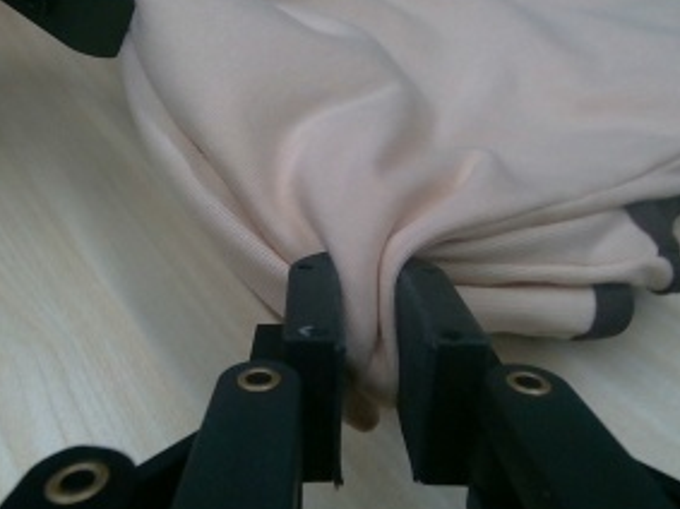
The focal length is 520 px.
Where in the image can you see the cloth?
(472,123)

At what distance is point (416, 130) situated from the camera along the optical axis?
14.1 cm

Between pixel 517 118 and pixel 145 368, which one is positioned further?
pixel 517 118

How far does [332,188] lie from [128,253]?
7.8 centimetres

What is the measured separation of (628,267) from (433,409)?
61 mm

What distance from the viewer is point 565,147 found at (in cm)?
16.2

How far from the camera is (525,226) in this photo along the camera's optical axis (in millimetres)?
116

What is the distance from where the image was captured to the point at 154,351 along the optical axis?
138 millimetres

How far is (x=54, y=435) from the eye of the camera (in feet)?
0.405

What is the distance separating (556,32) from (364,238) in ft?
0.533

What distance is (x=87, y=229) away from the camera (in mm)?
164

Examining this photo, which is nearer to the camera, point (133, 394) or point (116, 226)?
point (133, 394)

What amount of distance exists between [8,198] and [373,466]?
14.9cm

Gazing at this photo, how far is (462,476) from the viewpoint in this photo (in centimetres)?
7.8

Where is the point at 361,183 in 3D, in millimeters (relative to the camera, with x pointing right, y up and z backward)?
(5, 16, -117)

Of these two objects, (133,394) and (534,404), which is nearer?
(534,404)

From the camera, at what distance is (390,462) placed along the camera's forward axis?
11.9cm

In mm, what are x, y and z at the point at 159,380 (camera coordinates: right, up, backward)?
(-47, -33, -133)
